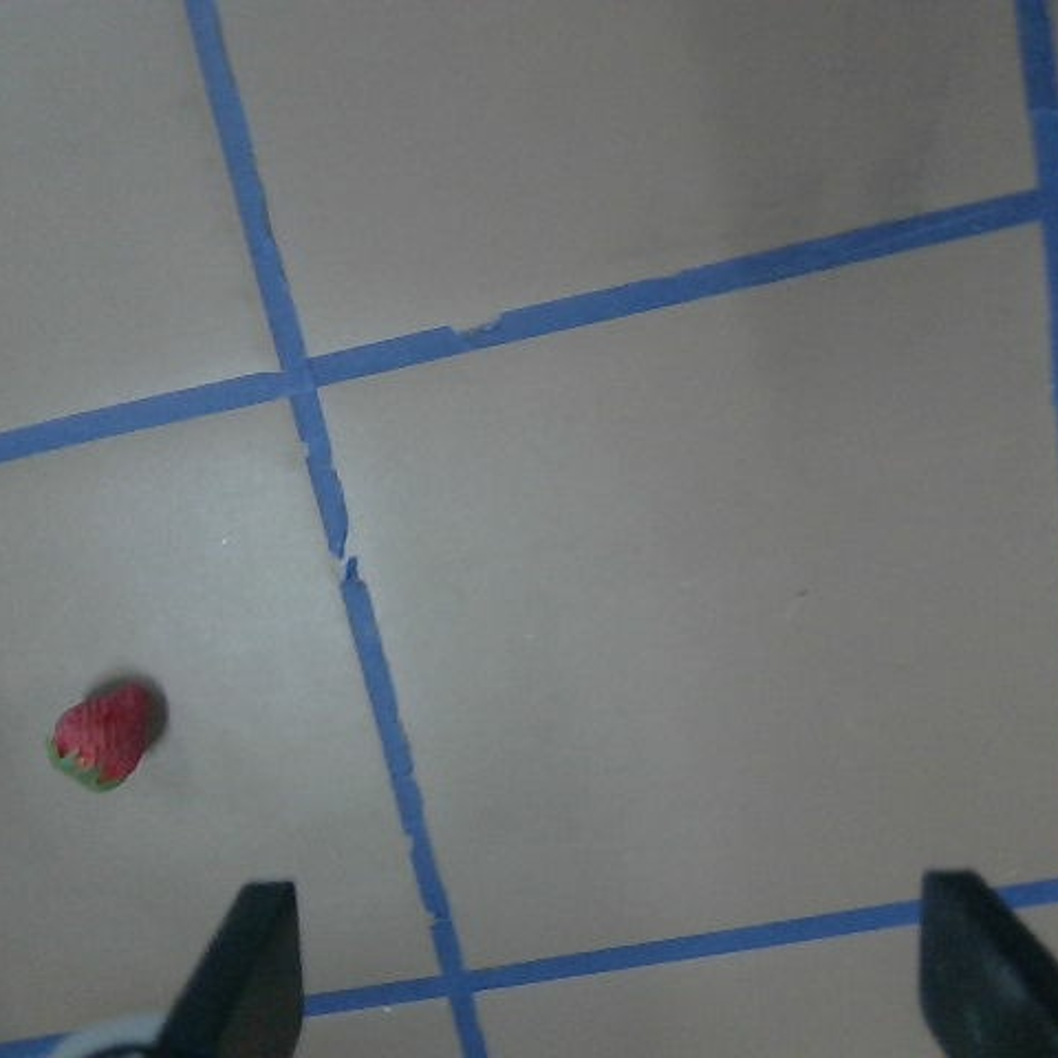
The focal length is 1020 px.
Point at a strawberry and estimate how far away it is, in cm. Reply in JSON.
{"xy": [98, 739], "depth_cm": 35.2}
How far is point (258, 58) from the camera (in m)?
0.315
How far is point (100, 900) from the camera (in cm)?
39.3
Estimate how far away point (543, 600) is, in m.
0.352
